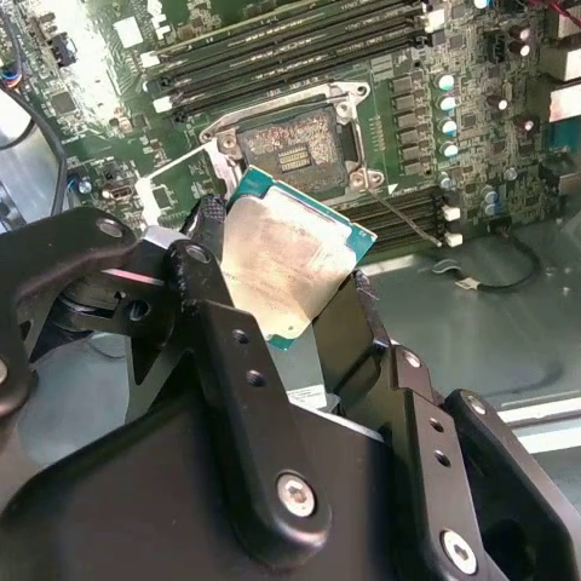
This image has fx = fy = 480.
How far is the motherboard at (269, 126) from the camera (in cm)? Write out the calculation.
Real size ≈ 30.7 cm
Edges: (53, 126), (579, 126)
Size in the image = 579 - 53 = 526 px
Depth = focal length * real size / size in the image = 480 * 30.7 / 526 = 28.0 cm
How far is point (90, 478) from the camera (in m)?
0.06
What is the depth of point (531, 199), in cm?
31.0
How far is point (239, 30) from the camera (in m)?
0.25
